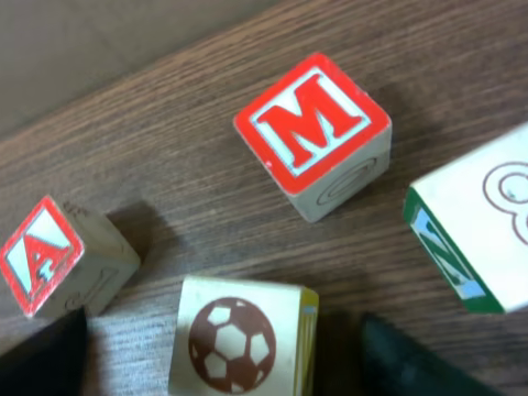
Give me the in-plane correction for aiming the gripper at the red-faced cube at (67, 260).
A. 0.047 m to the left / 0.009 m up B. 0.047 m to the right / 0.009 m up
A
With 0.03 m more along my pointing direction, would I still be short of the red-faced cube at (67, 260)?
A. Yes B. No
B
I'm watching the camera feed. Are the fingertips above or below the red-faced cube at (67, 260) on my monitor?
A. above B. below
B
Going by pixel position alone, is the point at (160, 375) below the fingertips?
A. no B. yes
B
